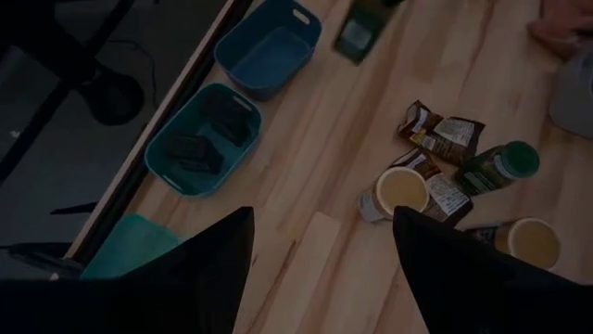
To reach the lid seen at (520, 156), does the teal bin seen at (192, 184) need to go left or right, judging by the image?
right
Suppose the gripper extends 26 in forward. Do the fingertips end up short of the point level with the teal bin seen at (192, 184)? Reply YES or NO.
NO
